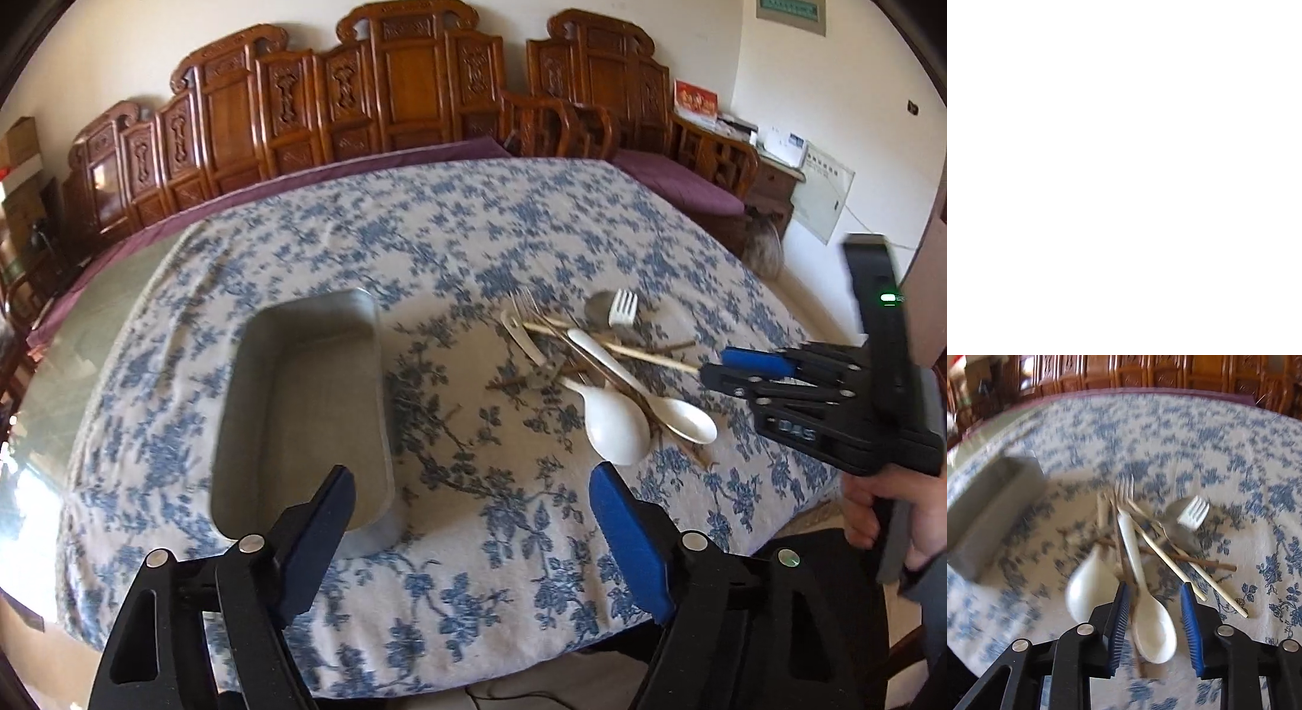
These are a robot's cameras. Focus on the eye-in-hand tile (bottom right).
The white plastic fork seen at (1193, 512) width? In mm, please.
27
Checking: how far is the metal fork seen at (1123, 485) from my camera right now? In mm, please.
303
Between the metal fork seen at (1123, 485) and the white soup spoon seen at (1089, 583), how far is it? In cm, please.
16.6
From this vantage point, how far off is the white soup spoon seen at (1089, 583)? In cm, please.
18.2
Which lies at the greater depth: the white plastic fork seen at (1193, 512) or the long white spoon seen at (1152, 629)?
white plastic fork
